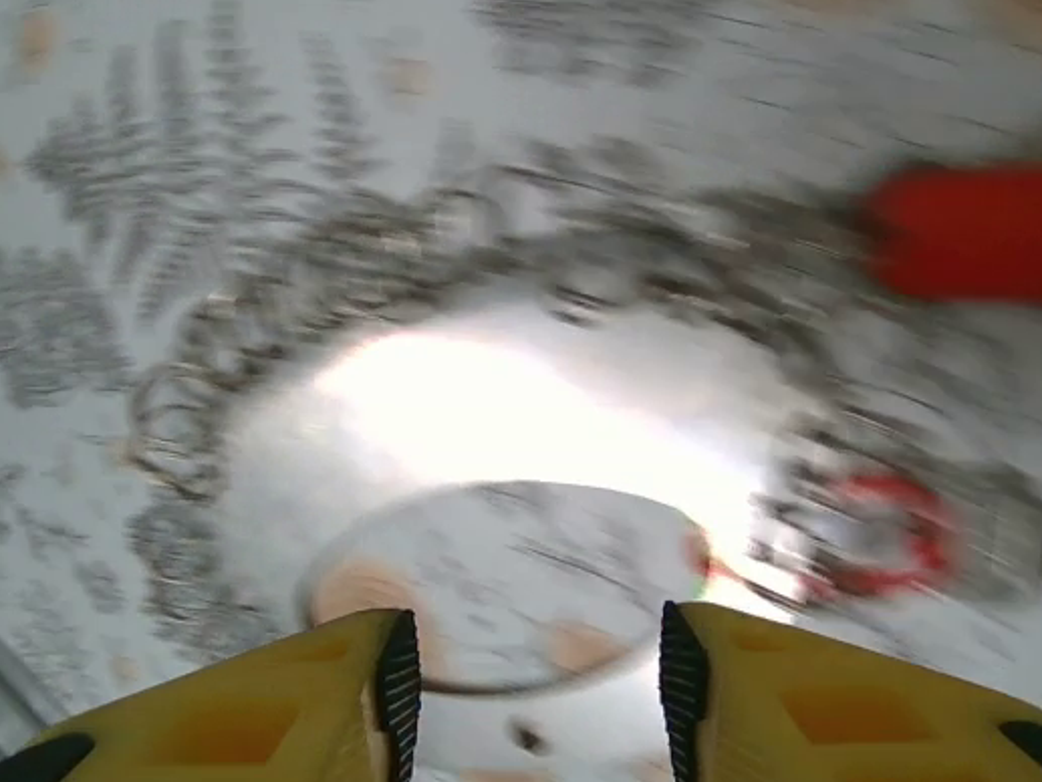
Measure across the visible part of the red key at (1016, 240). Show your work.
Real span ≈ 2.2 cm
Endpoints: (1016, 166), (1016, 301)
Span in the image = 301 - 166 = 135 px
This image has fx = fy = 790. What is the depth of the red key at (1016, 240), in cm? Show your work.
Distance from the camera = focal length · real span / span in the image = 790 · 2.2 / 135 = 12.9 cm
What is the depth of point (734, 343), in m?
0.154
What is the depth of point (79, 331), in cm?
23.2
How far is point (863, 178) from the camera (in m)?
0.141
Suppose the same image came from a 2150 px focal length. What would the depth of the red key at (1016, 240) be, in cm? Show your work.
Distance from the camera = focal length · real span / span in the image = 2150 · 2.2 / 135 = 35.0 cm
